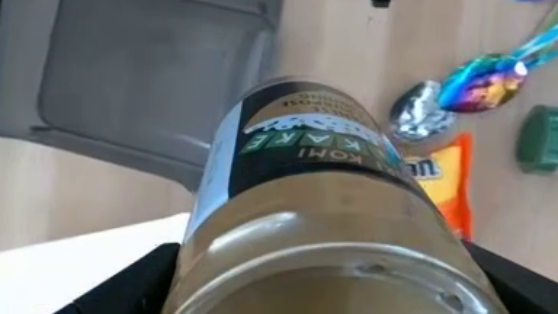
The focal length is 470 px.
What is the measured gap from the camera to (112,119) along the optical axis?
0.35m

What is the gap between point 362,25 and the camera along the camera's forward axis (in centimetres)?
33.6

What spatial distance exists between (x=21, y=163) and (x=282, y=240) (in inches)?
14.34

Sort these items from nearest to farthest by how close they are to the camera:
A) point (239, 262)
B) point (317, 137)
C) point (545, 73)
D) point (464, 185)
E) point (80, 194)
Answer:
1. point (239, 262)
2. point (317, 137)
3. point (464, 185)
4. point (545, 73)
5. point (80, 194)

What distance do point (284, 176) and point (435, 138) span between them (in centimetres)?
27.4

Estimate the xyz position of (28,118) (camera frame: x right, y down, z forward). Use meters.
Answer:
(-0.190, -0.029, 0.352)

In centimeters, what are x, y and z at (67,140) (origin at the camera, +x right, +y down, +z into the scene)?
(-16.3, -1.3, 35.7)

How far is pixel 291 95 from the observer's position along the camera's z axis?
0.391ft

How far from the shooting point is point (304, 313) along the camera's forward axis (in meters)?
0.06

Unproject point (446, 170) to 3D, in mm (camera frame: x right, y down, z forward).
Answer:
(103, 9, 292)

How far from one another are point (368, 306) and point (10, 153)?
0.38m

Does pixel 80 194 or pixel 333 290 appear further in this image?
pixel 80 194

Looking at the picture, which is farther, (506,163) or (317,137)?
(506,163)

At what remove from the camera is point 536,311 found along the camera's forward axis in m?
0.07

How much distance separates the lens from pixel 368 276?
0.06 metres

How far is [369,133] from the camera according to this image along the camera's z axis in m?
0.10

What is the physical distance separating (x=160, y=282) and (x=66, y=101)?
1.036 ft

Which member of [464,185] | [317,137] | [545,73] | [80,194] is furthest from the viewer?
[80,194]

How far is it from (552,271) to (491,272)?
0.28 m

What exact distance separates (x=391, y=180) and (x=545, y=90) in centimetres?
29.7

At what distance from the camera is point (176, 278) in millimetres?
74

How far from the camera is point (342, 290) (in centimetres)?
6.2
